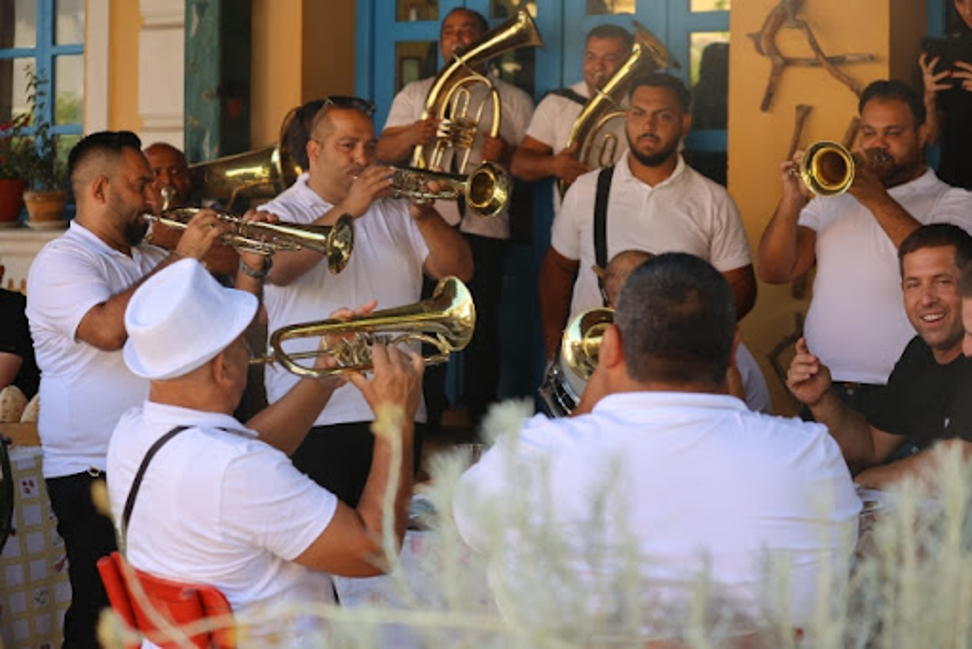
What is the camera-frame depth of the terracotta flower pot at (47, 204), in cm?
715.6
